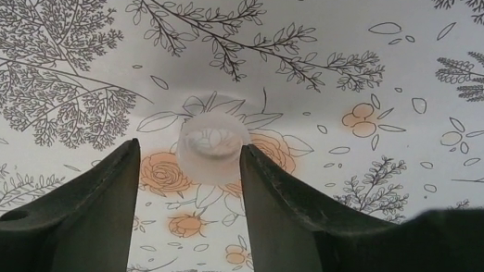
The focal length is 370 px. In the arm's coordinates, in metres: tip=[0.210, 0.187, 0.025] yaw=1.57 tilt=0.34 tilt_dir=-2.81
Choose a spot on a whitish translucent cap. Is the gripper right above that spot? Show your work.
Whitish translucent cap: pixel (213, 137)
Spot straight below the gripper: (193, 128)
Gap right in the picture ≈ 0.009 m
Gap up in the picture ≈ -0.004 m
Picture right, in the arm's axes = (cos(yaw), sin(yaw)) = (cos(1.57), sin(1.57)) = (0.001, 1.000)
Picture up, in the arm's axes = (-sin(yaw), cos(yaw)) = (-1.000, 0.001)
Move = gap right × picture right + gap up × picture up = 0.009 × (0.001, 1.000) + (-0.004) × (-1.000, 0.001) = (0.004, 0.009) m
Target = tip + move = (0.210, 0.187) + (0.004, 0.009) = (0.214, 0.196) m
Length of the move = √(0.004² + 0.009²) = 0.010 m
Lined up (within 0.02 m)? 0.010 < 0.02, so yes
